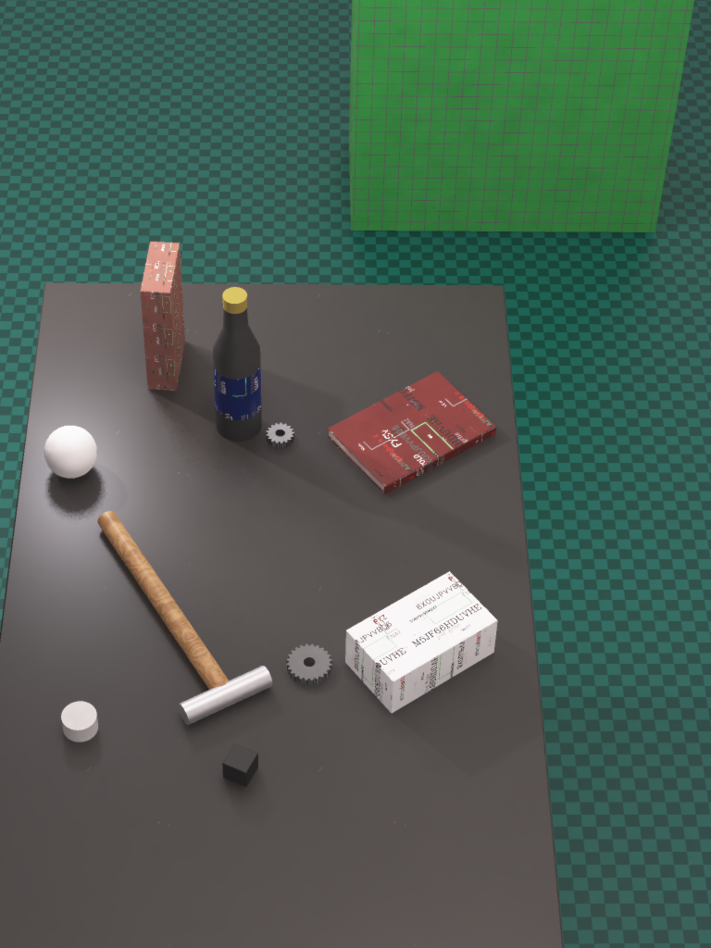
> How far is the book at 411,431 from the ball at 70,452?
Around 0.44 metres
> Please tell me the depth of the book at 411,431 as seen from the camera.
Around 2.69 metres
> What's the z-distance of the box at 163,316 from the camera?
Around 2.65 metres
> For this image, determine the depth of the ball at 70,452.
Around 2.60 metres
> which is deeper pixel 170,780 or pixel 31,398
Pixel 31,398
> What's the camera depth reading for the gear at 312,671?
Around 2.44 metres
> depth from camera for pixel 252,405
Around 2.65 metres
